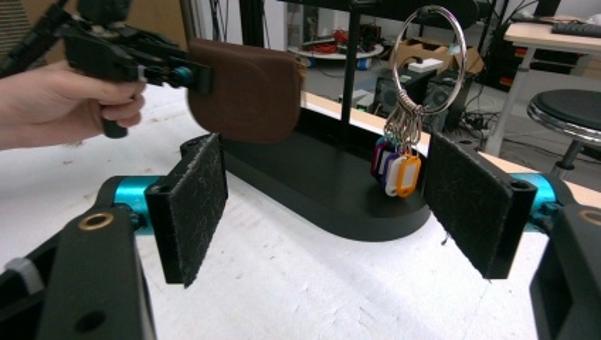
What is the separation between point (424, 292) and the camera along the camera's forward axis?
241 mm

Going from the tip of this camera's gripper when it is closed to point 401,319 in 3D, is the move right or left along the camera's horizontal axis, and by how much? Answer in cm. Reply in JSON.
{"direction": "right", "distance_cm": 6.5}

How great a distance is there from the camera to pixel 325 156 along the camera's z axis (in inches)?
15.80

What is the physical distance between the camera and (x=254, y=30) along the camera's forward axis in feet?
4.653

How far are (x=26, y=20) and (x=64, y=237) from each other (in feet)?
7.282

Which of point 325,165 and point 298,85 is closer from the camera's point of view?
point 298,85

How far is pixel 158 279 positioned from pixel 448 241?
0.839 ft

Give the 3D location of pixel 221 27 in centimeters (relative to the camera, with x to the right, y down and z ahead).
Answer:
(-33.0, -59.8, 129.2)

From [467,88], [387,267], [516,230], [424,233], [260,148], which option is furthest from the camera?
[467,88]

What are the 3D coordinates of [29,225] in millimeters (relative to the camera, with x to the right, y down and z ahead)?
(-263, 55, 296)

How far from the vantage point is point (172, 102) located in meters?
0.552

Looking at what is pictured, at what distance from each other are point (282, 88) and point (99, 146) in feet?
1.003

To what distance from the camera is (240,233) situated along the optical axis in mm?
291

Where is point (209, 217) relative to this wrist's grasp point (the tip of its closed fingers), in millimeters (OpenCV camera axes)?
(-37, 9, -16)

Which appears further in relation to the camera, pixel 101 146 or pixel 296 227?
pixel 101 146

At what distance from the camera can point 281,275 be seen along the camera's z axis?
252 millimetres

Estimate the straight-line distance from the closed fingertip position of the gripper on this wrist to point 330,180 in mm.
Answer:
248

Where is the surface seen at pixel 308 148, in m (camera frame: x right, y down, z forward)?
(0.011, -0.029, 0.419)

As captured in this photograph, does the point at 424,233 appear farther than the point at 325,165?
No

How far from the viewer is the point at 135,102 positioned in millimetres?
311

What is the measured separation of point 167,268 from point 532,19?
175.7cm

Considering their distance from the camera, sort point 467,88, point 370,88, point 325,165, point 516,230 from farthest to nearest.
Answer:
point 370,88 → point 467,88 → point 325,165 → point 516,230

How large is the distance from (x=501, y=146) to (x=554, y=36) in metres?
0.771

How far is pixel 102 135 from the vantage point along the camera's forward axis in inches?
17.61

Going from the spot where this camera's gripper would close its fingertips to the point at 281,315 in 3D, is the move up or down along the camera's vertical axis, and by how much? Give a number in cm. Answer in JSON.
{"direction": "down", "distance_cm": 10.0}

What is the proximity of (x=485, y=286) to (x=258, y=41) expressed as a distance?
1.440 meters

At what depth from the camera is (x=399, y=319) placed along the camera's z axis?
222 mm
